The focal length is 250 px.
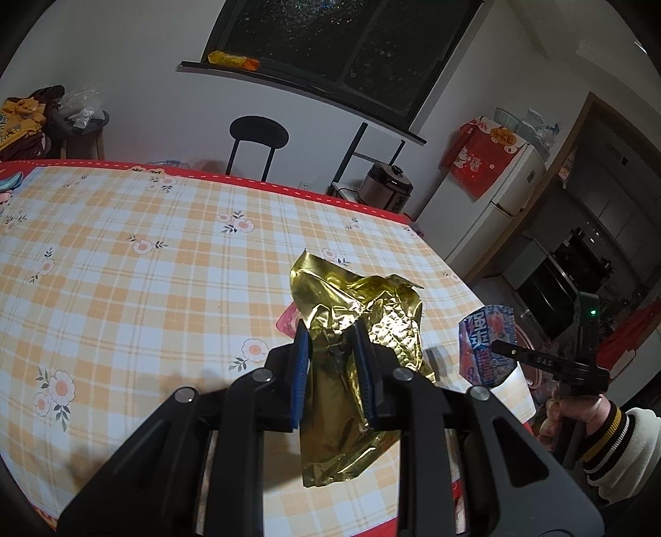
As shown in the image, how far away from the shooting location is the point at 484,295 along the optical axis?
236.2cm

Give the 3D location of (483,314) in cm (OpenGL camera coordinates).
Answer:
(21.3, -7.0, -30.6)

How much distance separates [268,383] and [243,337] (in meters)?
0.217

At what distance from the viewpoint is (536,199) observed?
4.809ft

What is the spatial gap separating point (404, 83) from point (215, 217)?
1.620 metres

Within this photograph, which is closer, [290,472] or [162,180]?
[290,472]

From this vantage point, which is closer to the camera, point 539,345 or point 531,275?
point 539,345

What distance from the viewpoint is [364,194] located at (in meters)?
1.396

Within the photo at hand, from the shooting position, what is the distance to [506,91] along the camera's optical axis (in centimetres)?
136.1

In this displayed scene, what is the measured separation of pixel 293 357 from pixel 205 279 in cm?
26.1

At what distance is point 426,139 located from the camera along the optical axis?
1.574 metres

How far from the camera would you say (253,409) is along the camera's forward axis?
6.1 cm

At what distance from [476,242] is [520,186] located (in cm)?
54.2

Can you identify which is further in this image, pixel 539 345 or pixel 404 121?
pixel 539 345

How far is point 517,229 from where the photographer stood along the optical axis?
1681mm

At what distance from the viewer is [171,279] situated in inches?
10.89

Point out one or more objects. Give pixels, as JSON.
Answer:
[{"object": "crumpled gold wrapper", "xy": [360, 314]}]

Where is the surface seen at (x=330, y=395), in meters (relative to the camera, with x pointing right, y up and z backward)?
(0.000, -0.063, -0.110)
